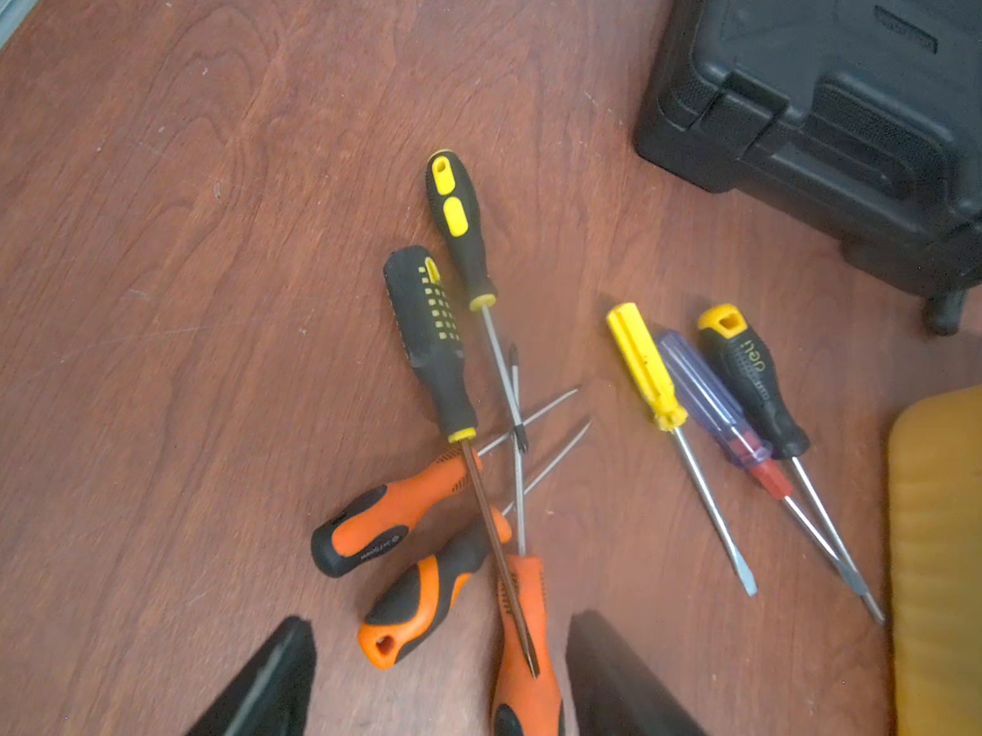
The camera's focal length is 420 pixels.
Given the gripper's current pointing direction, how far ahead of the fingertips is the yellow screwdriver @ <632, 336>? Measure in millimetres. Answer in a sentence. Ignoring sideways offset, the yellow screwdriver @ <632, 336> is ahead of the fingertips along the gripper's axis by 152 mm.
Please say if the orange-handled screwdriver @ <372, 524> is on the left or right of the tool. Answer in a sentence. The side of the gripper that the orange-handled screwdriver @ <372, 524> is on is the left.
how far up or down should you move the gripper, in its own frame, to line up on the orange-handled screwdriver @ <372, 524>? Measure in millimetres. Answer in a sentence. For the arm to point straight at the orange-handled screwdriver @ <372, 524>, its up/down shift in the tool frame is 42 mm down.
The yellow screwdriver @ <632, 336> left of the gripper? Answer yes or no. no
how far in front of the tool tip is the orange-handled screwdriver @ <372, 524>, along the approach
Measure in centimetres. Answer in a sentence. Moving straight along its axis, the tool tip reaches the level of the orange-handled screwdriver @ <372, 524> after 7.3 cm.
